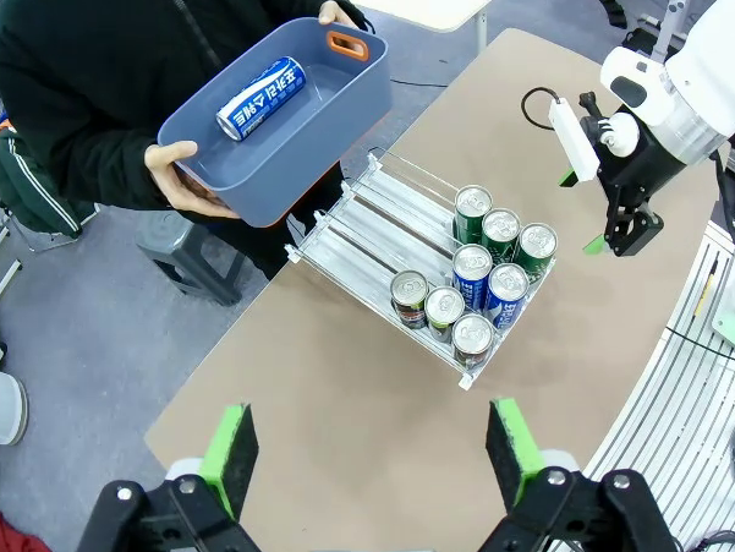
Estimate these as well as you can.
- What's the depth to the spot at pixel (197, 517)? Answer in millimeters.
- 85 mm.
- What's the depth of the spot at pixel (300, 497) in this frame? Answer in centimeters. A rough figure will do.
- 61 cm.
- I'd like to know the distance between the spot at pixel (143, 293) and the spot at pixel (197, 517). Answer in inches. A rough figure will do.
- 81 in.
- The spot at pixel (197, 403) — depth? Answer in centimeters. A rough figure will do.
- 70 cm.
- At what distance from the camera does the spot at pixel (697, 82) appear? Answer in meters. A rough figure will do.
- 0.25 m.
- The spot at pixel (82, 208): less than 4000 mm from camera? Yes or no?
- Yes.
